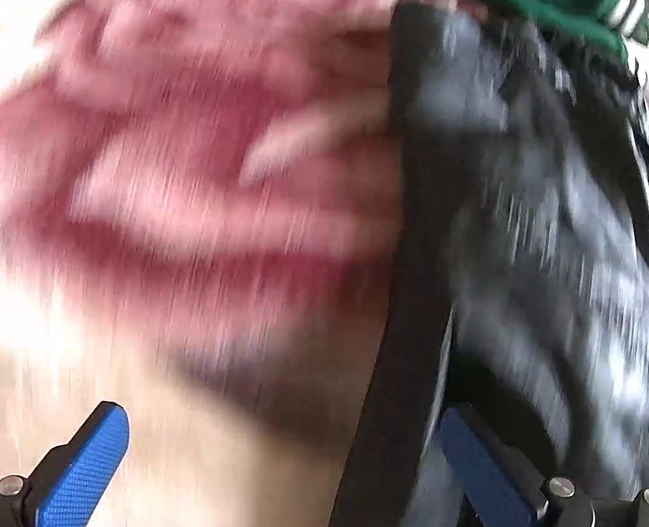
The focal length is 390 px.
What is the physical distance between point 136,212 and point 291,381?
101 millimetres

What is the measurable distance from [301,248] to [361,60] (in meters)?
0.11

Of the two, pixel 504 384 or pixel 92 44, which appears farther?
pixel 92 44

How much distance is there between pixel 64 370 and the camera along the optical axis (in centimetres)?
13.8

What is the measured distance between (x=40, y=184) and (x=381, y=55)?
196mm

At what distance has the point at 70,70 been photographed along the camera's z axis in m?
0.17

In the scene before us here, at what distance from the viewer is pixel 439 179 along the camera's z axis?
148 mm

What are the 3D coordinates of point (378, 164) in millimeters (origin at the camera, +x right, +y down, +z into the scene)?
(26, -46, 175)

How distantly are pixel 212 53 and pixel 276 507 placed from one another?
22.6 cm

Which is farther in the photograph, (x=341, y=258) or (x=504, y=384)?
(x=341, y=258)

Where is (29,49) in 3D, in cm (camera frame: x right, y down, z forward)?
(-19.8, -15.6, 17.6)

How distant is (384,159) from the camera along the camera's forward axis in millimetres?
176

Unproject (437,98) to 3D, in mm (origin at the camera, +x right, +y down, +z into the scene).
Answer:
(54, -76, 161)

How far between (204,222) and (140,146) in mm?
53

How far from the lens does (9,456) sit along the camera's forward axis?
122 mm

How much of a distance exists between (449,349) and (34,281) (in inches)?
7.21

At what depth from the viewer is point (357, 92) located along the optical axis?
183 mm

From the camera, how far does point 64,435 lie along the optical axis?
0.13 meters

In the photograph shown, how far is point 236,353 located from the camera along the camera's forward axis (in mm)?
150

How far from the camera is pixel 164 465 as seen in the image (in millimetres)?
135
